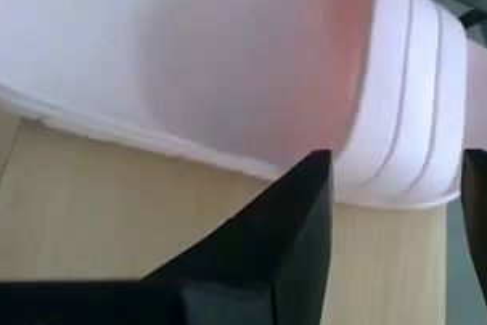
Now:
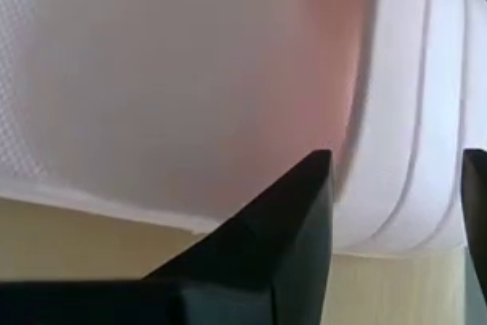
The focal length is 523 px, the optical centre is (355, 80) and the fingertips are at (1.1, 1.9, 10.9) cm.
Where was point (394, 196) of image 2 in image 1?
[381, 157]
